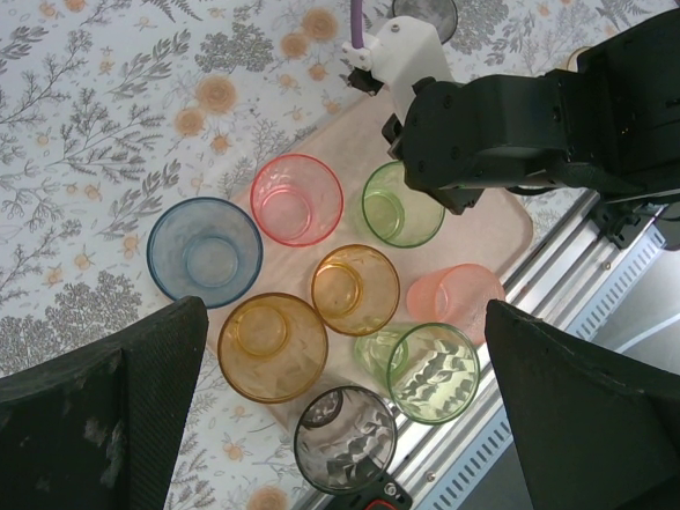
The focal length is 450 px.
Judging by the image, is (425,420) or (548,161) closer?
(548,161)

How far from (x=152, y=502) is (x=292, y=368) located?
0.250m

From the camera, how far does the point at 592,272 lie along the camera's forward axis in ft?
1.925

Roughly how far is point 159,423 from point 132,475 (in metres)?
0.015

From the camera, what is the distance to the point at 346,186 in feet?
1.667

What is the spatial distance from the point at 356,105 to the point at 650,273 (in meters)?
0.458

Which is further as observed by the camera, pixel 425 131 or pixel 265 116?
pixel 265 116

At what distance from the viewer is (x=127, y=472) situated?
9.6 centimetres

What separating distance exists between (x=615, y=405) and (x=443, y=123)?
0.613ft

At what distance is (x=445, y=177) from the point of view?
24.0 cm

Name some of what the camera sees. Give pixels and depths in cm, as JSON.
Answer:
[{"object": "blue tumbler", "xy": [204, 250], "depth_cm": 37.1}, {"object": "salmon tumbler", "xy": [455, 295], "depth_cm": 42.4}, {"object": "floral cloth", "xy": [91, 111], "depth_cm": 45.2}, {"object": "larger orange tumbler", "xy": [272, 345], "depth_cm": 36.1}, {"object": "pale green tumbler", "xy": [434, 371], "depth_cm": 38.1}, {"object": "dark grey tumbler", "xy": [425, 7], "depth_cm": 48.7}]

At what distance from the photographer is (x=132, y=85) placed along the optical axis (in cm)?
46.3

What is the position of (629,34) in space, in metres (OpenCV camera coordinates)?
(0.142, -0.109, 0.219)

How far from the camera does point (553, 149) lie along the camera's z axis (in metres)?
0.223

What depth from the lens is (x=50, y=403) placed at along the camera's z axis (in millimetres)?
71

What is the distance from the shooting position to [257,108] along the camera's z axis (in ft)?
1.616

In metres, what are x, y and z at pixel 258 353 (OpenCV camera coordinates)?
(-0.064, 0.077, 0.354)

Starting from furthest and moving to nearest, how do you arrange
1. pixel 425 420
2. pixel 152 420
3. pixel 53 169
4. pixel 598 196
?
pixel 598 196 → pixel 53 169 → pixel 425 420 → pixel 152 420
